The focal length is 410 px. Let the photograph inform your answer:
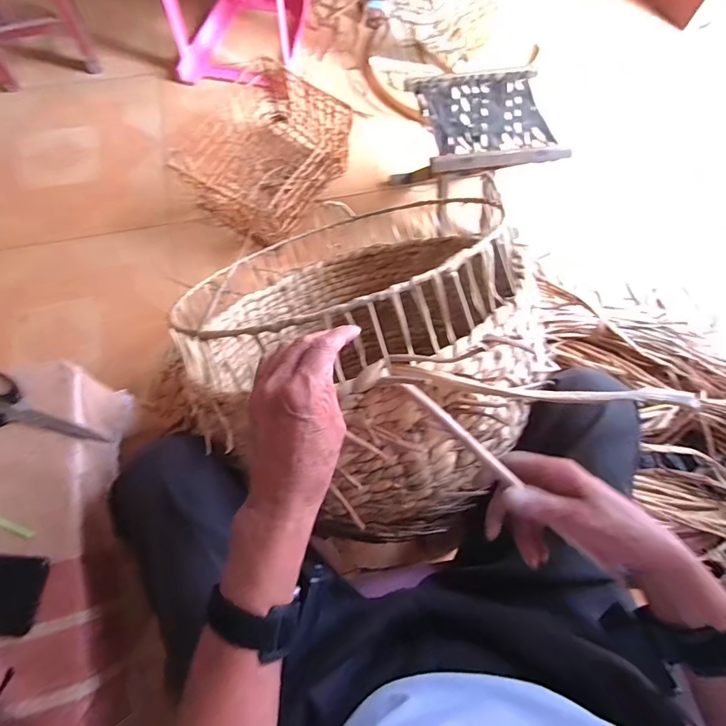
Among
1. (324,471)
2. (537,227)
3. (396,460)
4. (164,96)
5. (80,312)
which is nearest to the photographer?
(324,471)

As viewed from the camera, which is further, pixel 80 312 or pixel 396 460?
pixel 80 312

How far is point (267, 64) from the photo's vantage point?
105.8 centimetres

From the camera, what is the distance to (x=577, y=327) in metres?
0.969

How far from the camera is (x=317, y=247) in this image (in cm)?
83.9

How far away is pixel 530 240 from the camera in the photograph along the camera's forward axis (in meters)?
1.978

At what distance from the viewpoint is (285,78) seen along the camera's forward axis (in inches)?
42.65

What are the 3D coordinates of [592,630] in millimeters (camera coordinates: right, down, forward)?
(233, 272, 419)

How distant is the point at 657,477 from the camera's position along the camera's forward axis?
2.969ft

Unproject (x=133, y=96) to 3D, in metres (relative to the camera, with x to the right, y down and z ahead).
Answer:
(-0.673, -0.782, 1.212)

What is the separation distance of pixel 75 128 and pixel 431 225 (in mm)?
1039

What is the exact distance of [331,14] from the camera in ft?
4.511

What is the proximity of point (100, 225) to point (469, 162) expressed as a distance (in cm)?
101.1

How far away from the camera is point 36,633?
1.431 ft

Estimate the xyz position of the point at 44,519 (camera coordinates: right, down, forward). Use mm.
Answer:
(-370, 182, 479)

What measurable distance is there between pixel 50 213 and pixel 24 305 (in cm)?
31.0

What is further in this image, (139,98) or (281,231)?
(139,98)

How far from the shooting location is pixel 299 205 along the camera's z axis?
104.8 centimetres

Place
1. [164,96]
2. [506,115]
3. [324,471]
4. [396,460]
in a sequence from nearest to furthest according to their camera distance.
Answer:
1. [324,471]
2. [396,460]
3. [506,115]
4. [164,96]

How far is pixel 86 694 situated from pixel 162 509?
20.5cm

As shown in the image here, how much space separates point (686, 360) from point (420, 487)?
2.793ft

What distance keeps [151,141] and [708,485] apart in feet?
5.353

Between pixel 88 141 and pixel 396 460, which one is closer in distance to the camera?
pixel 396 460
